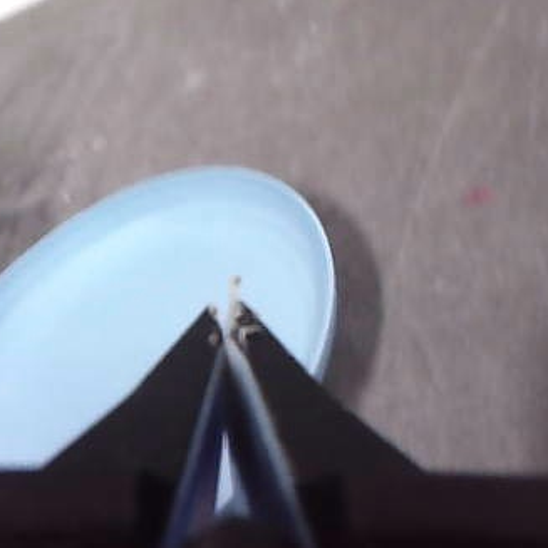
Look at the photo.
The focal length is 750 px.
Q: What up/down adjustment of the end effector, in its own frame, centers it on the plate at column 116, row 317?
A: down by 108 mm
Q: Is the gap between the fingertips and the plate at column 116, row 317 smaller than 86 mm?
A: no
